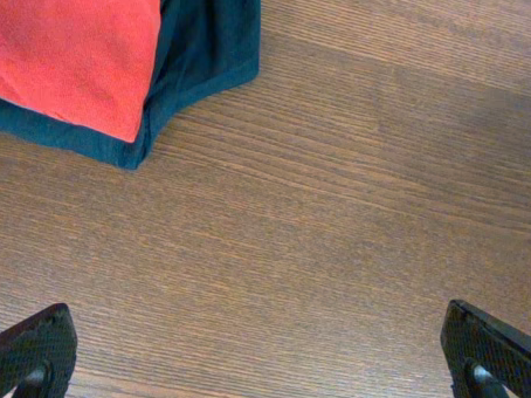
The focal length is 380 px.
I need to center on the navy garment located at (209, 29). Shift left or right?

left

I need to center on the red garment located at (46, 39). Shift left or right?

left

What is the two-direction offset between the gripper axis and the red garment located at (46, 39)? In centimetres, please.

9.1 cm left and 5.9 cm up

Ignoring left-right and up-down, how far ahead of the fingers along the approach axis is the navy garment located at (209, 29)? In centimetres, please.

roughly 20.2 cm

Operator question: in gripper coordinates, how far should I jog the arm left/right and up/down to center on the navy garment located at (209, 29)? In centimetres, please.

3.5 cm left and 5.6 cm up

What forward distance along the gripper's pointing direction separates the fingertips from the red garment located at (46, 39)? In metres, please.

roughly 0.101 m

